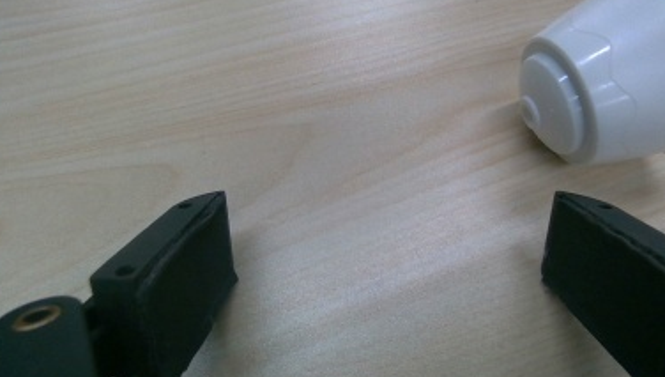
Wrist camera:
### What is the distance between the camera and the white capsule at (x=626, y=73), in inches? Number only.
3.4

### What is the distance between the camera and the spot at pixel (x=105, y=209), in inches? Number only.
4.9

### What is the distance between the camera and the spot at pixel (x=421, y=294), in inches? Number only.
4.3

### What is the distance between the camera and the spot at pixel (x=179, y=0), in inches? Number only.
6.5

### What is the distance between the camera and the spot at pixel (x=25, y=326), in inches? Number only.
2.3

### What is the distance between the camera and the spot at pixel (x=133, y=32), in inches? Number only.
6.2

